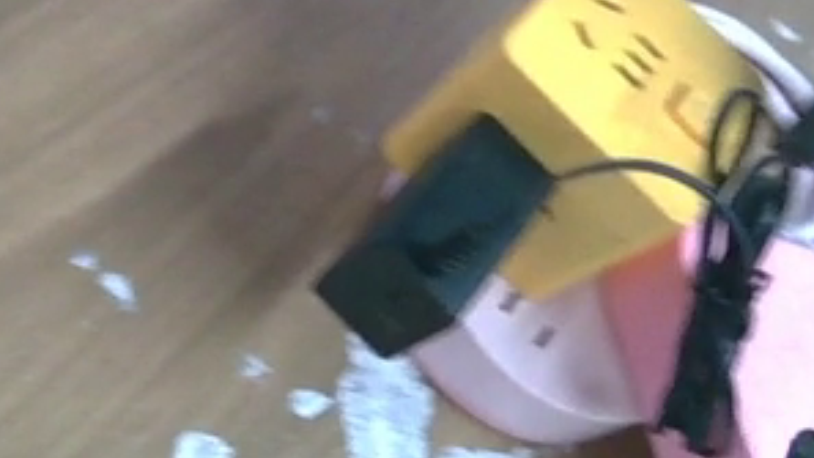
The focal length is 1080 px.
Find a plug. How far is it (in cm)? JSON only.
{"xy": [442, 237], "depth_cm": 23.0}
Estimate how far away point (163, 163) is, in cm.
29.2
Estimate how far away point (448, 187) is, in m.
0.24
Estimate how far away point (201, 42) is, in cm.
31.4
